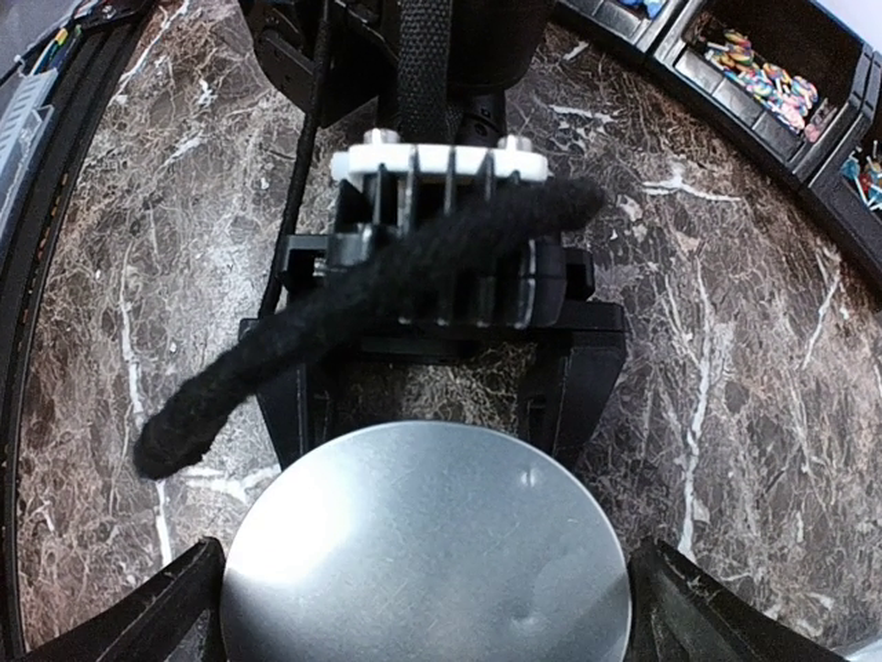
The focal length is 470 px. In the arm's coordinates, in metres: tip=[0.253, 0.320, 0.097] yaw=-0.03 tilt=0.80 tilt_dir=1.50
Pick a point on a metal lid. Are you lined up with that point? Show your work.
Metal lid: at (423, 541)
Going straight down, the gripper lands at: (429, 571)
Offset right in the picture ≈ -0.001 m
Offset up in the picture ≈ 0.008 m
Picture right, in the arm's axes = (cos(yaw), sin(yaw)) = (cos(-0.03), sin(-0.03)) = (1.000, -0.030)
Picture up, in the arm's axes = (-sin(yaw), cos(yaw)) = (0.030, 1.000)
Move = offset right * picture right + offset up * picture up = -0.001 * (1.000, -0.030) + 0.008 * (0.030, 1.000) = (-0.001, 0.008) m
Target = tip + move = (0.253, 0.320) + (-0.001, 0.008) = (0.252, 0.328) m
Distance to move = sqrt((-0.001)^2 + 0.008^2) = 0.008 m
Lined up (within 0.02 m)? 0.008 < 0.02, so yes
